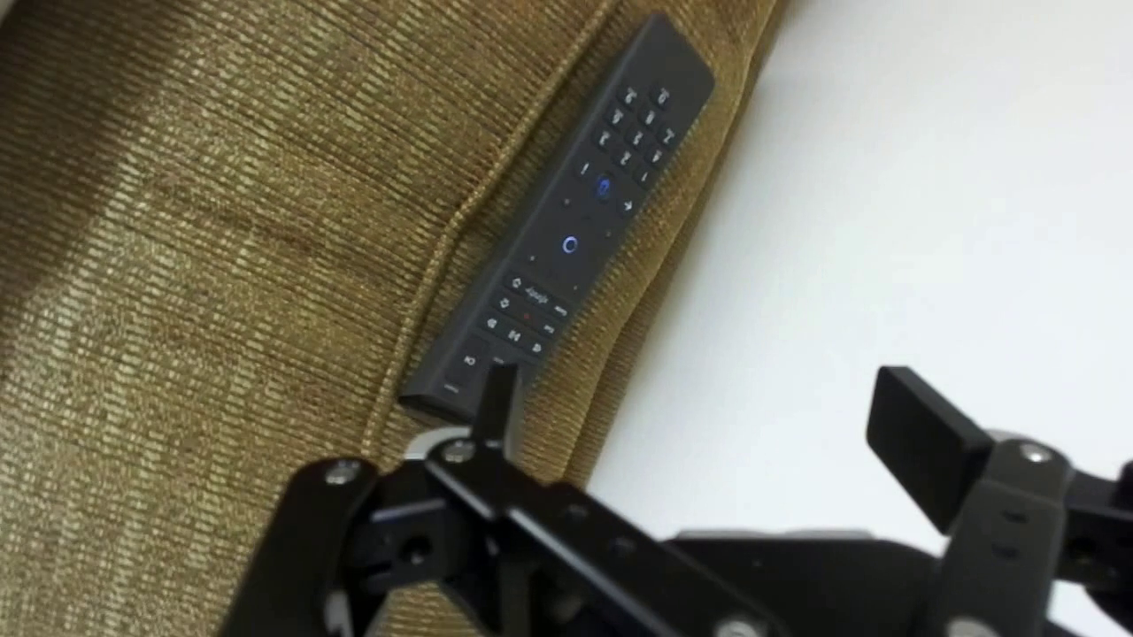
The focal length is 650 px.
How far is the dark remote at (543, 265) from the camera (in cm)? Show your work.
Real size: about 18.2 cm
Opposite edges: (445, 419), (687, 42)
Apparent size = sqrt((687 - 445)^2 + (419 - 42)^2) = 448 px
Distance = focal length * real size / apparent size = 650 * 18.2 / 448 = 26.4 cm
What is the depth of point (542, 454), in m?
0.314
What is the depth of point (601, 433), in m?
0.406
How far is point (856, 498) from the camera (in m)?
0.337
